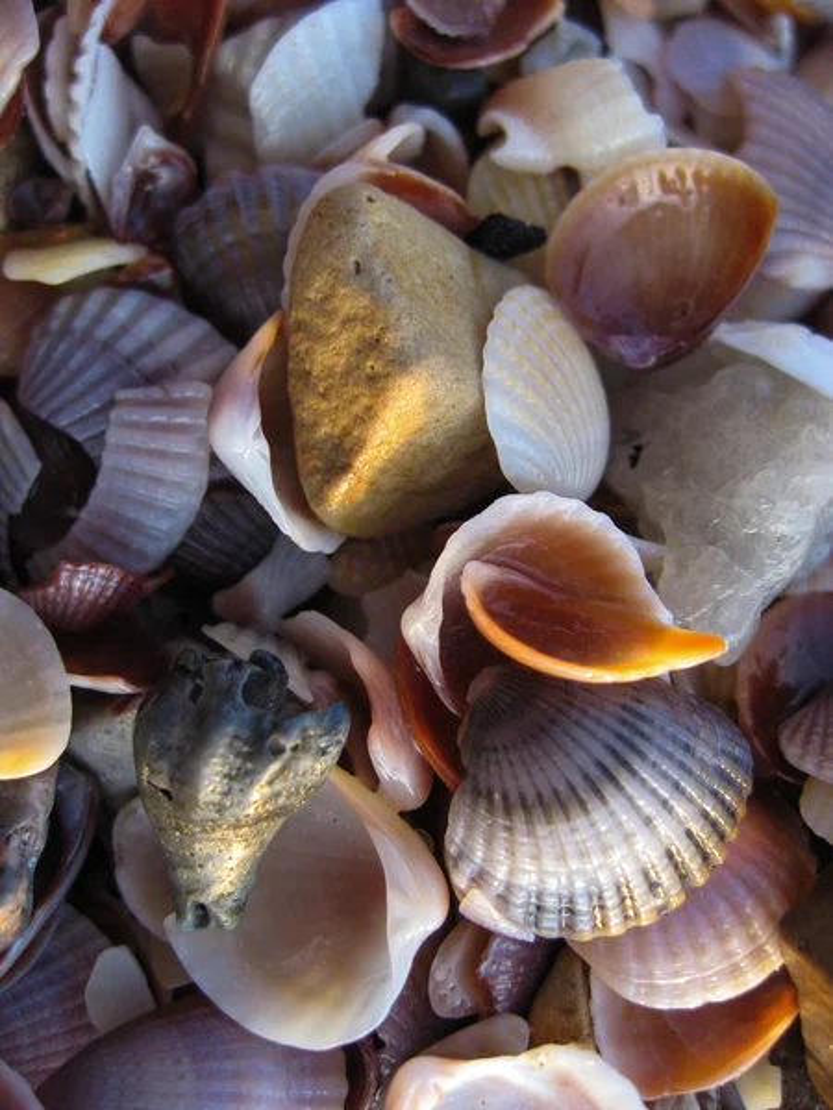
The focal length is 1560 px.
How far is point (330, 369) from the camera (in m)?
0.12
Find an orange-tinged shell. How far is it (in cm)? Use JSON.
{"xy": [659, 252], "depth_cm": 12.6}
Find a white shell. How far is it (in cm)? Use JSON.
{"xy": [543, 396], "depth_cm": 11.8}
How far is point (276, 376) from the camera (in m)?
0.12
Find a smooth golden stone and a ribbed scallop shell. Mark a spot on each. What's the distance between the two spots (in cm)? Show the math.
Smooth golden stone: at (389, 365), depth ≈ 11.6 cm
Ribbed scallop shell: at (591, 801), depth ≈ 11.2 cm
Gap across the image ≈ 3.5 cm
Depth gap = 11.6 - 11.2 = 0.4 cm
Straight-line distance = sqrt(gap across the image^2 + depth gap^2) = sqrt(3.5^2 + 0.4^2) = 3.5 cm
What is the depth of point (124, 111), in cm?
13.1
